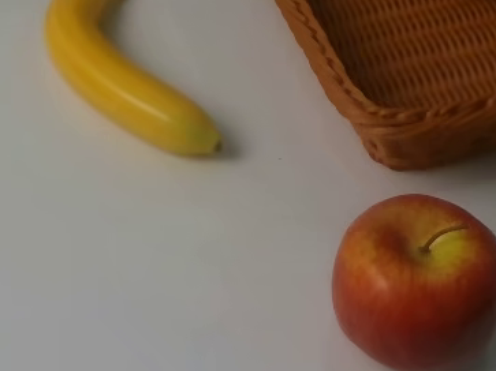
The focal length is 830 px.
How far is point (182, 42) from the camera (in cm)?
55.3
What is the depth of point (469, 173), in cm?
47.2
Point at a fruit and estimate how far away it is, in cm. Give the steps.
Position in the image: (421, 270)
Endpoints: (391, 365), (446, 202)
Apparent size = √((446 - 391)² + (365 - 202)²) = 172 px
True size ≈ 7.7 cm
Distance = focal length × true size / apparent size = 830 × 7.7 / 172 = 37.2 cm
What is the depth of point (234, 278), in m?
0.437
